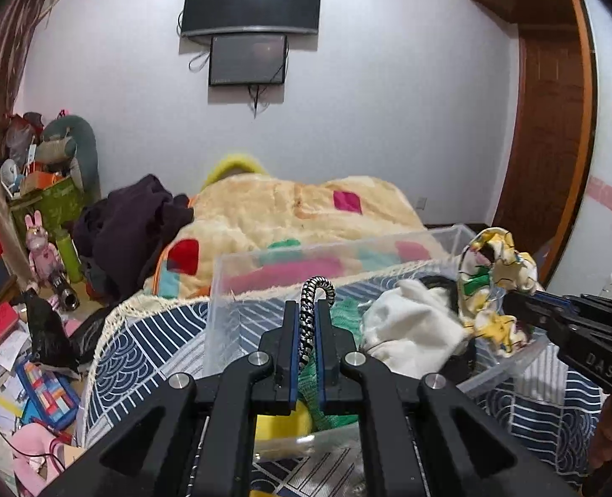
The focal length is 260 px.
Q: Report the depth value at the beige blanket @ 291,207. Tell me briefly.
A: The beige blanket @ 291,207 sits about 67.5 centimetres away.
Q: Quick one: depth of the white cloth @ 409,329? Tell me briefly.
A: The camera is 15.9 centimetres from the white cloth @ 409,329.
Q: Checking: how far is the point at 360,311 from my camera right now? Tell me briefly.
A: That's 19.2 centimetres.
